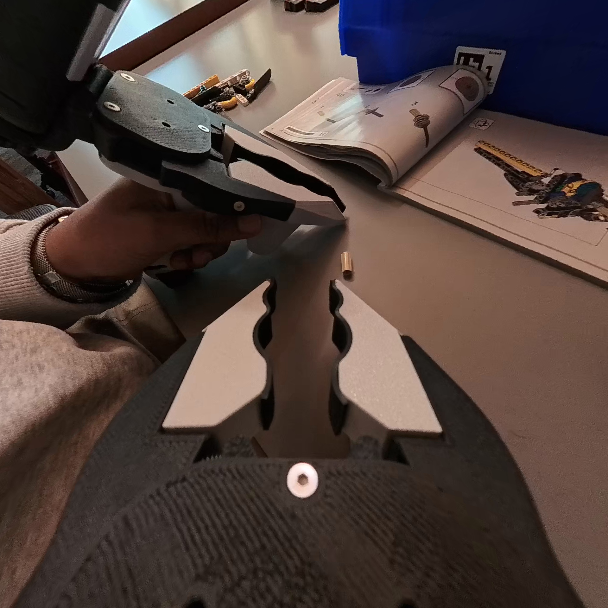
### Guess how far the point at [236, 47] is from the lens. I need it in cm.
45.6 cm.

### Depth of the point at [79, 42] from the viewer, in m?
0.092 m.

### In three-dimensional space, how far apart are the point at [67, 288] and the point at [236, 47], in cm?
53.7 cm.

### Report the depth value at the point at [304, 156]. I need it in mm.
264 mm.

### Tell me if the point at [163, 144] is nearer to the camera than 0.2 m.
Yes.

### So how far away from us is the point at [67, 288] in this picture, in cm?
16.2 cm.

